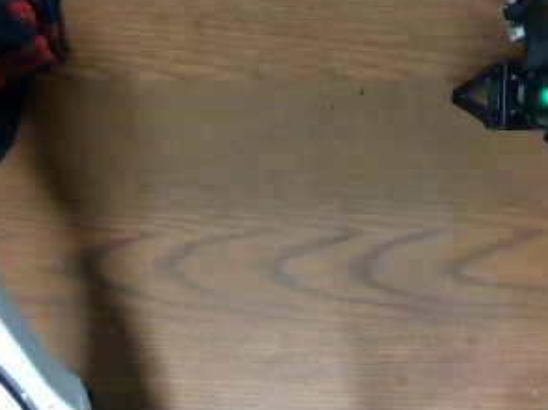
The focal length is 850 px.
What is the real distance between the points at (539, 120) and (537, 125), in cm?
1.6
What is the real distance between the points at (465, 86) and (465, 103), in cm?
1.7
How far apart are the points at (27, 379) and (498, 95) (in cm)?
48.5
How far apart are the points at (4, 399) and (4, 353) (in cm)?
4.3
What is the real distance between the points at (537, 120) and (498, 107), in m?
0.04
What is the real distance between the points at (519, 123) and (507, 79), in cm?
4.5
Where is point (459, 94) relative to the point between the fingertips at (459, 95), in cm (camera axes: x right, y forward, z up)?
-0.1, -0.8, 0.2
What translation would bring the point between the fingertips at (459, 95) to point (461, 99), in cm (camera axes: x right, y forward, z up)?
0.0, -1.1, -0.4
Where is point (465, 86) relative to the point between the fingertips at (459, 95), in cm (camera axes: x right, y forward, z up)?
0.3, -1.5, 0.9
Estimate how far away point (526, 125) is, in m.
0.81
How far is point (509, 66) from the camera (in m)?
0.78
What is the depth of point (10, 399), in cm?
63.6
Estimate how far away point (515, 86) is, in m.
0.79
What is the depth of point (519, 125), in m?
0.80
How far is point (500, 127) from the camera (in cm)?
79.1
